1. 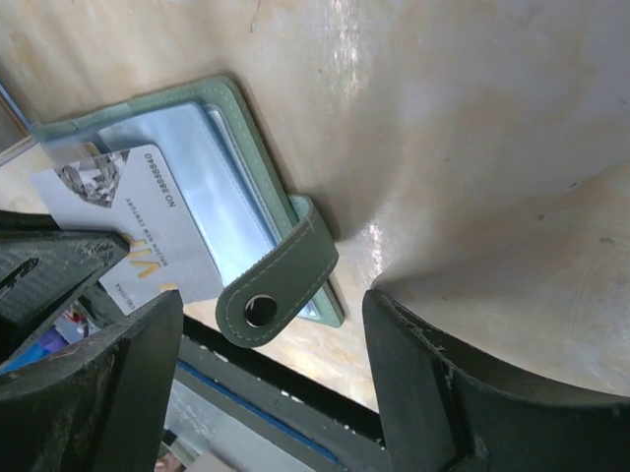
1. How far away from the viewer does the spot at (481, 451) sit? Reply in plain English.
By my estimate, the spot at (481, 451) is 6.5cm from the camera.
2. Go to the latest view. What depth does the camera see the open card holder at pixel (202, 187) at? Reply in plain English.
From where the picture was taken, the open card holder at pixel (202, 187) is about 15.4cm away.
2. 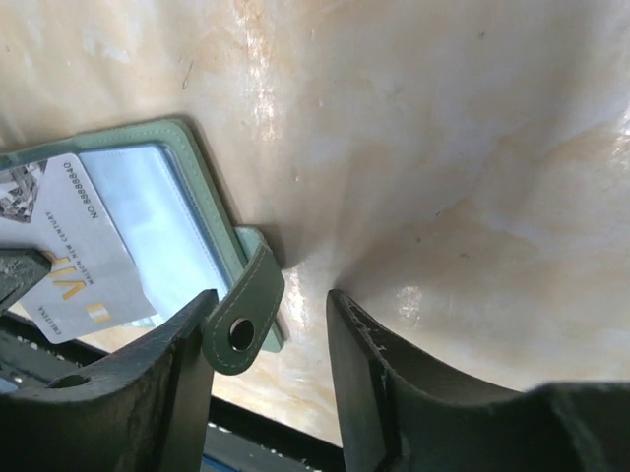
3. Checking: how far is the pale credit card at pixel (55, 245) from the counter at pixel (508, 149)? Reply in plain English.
The real-world distance between the pale credit card at pixel (55, 245) and the counter at pixel (508, 149) is approximately 16.8cm.
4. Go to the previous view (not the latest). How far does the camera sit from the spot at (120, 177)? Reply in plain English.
The photo places the spot at (120, 177) at a depth of 15.9cm.
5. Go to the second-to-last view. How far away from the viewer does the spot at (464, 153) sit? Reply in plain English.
From where the picture was taken, the spot at (464, 153) is about 9.6cm away.
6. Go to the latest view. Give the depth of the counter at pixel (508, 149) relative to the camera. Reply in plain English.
The distance from the camera to the counter at pixel (508, 149) is 9.7cm.
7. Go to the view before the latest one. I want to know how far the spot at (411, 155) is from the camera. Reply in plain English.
The depth of the spot at (411, 155) is 10.4cm.
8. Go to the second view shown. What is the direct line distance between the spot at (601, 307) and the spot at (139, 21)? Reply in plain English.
The direct distance between the spot at (601, 307) and the spot at (139, 21) works out to 14.4cm.
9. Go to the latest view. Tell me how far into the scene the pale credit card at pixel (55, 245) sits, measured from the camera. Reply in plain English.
The distance between the camera and the pale credit card at pixel (55, 245) comes out to 16.9cm.
